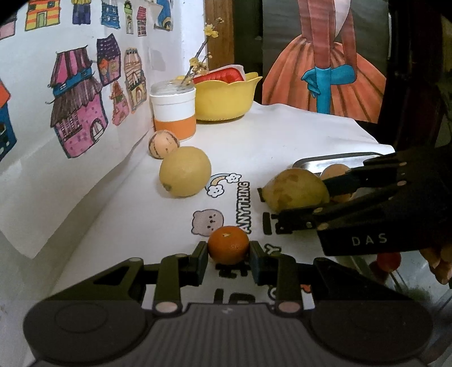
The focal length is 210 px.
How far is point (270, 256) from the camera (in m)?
0.107
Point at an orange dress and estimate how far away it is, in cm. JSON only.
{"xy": [358, 100], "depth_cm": 72.6}
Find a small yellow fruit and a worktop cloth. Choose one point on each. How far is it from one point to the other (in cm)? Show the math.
Small yellow fruit: at (186, 170), depth ≈ 21.2 cm
Worktop cloth: at (145, 223), depth ≈ 20.5 cm
Offset in the image plane ≈ 7.0 cm
Depth offset = 21.2 - 20.5 = 0.7 cm
Straight-line distance = √(offset in the image plane² + depth offset²) = √(7.0² + 0.7²) = 7.0 cm
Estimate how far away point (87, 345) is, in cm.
3.5
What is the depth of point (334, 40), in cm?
57.6
